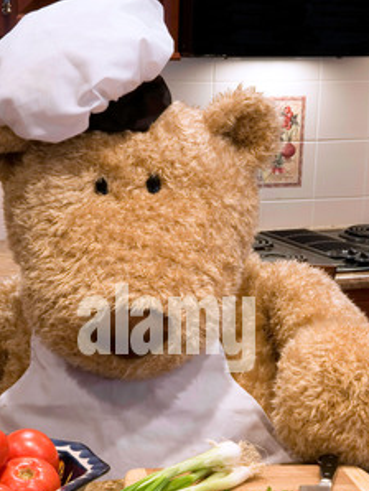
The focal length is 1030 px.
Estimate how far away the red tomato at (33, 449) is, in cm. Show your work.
Opposite edges: (7, 441), (57, 452)
Physical size ≈ 6.4 cm
Size in the image = √((57 - 7)² + (452 - 441)²) = 51 px
Depth = focal length × physical size / size in the image = 1030 × 6.4 / 51 = 129.3 cm
